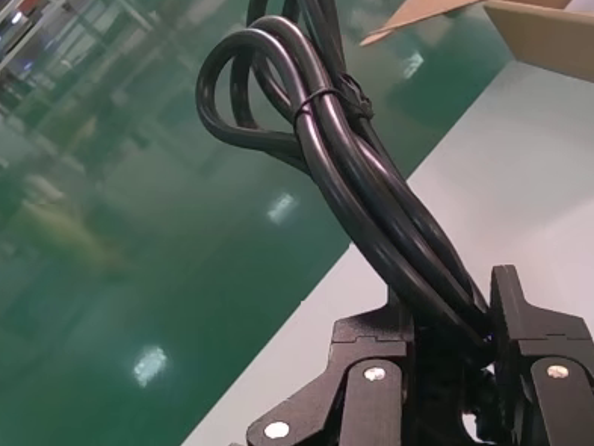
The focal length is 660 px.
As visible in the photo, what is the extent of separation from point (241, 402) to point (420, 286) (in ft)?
1.182

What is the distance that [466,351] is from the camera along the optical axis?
13.9cm

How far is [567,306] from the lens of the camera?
328 mm

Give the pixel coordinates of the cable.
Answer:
[334, 141]

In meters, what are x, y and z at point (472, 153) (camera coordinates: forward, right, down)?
(0.463, 0.126, -0.050)

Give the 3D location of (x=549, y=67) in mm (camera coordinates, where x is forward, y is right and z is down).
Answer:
(457, 180, -112)

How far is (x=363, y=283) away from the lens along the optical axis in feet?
1.500

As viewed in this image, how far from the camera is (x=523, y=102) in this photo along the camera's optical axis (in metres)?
0.459

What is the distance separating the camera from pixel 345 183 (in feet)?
0.473

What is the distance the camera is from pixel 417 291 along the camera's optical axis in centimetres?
13.9

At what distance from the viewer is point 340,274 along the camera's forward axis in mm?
484

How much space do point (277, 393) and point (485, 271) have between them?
0.553ft

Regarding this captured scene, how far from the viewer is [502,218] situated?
1.319 feet
